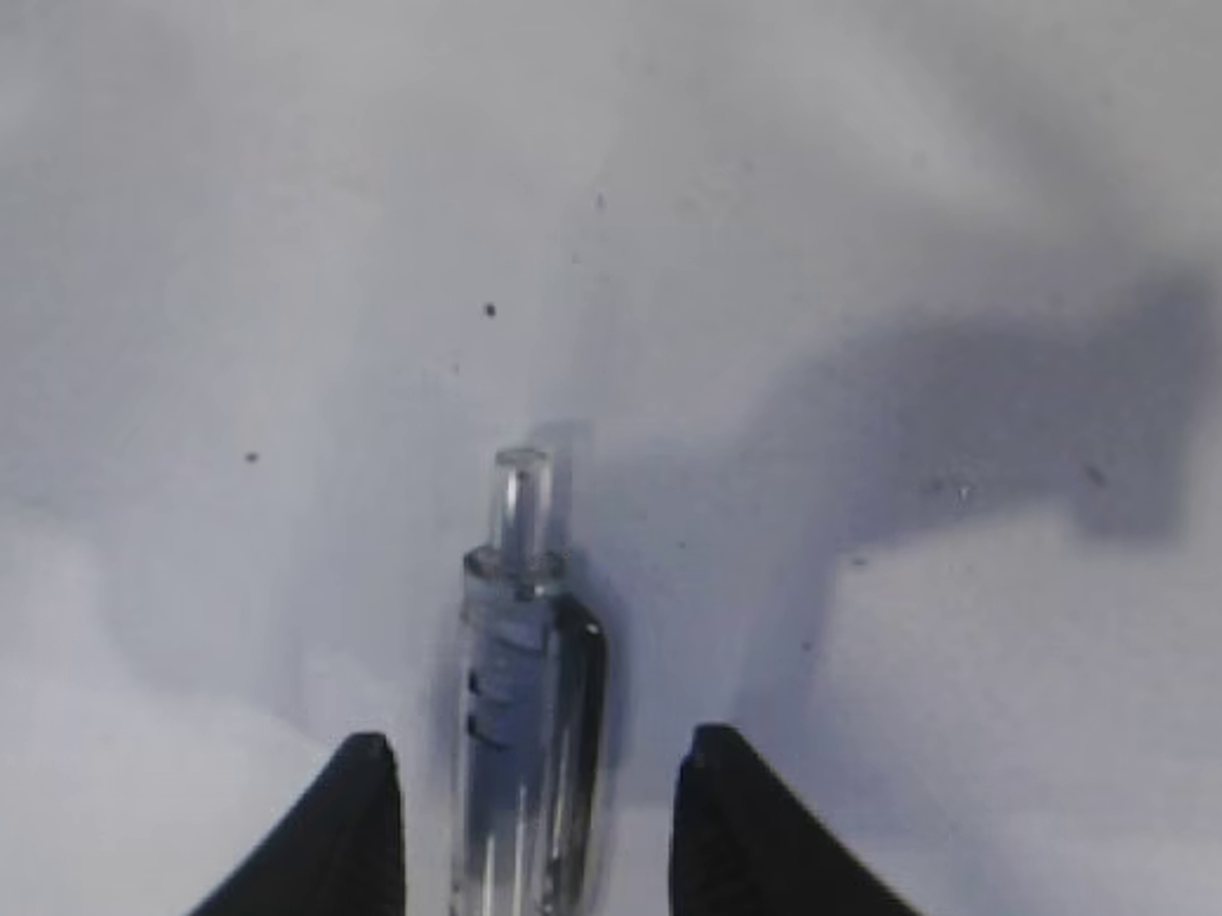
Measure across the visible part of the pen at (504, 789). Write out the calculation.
Actual span: about 1.5 cm
Edges: (456, 787), (594, 793)
Apparent span = sqrt((594 - 456)^2 + (793 - 787)^2) = 138 px
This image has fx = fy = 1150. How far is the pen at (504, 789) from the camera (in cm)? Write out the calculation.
Depth = focal length * actual span / apparent span = 1150 * 1.5 / 138 = 12.5 cm
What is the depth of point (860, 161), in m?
0.111
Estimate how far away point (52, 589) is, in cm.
13.1
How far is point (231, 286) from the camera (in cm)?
11.9
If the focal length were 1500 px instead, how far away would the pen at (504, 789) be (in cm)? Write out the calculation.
Depth = focal length * actual span / apparent span = 1500 * 1.5 / 138 = 16.3 cm
